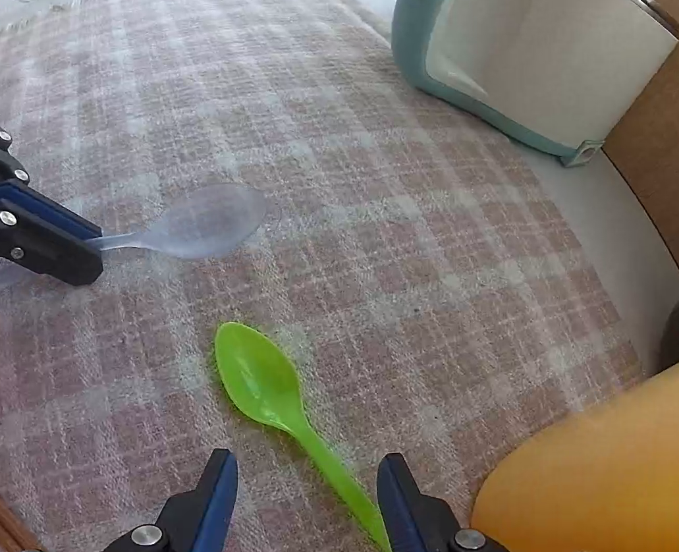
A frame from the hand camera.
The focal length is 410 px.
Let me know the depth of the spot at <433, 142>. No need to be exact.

0.23 m

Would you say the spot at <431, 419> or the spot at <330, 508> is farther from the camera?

The spot at <431, 419>

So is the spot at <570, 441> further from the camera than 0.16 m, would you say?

No

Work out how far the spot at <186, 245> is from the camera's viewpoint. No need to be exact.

0.16 m

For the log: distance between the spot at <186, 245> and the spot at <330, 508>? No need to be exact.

0.12 m

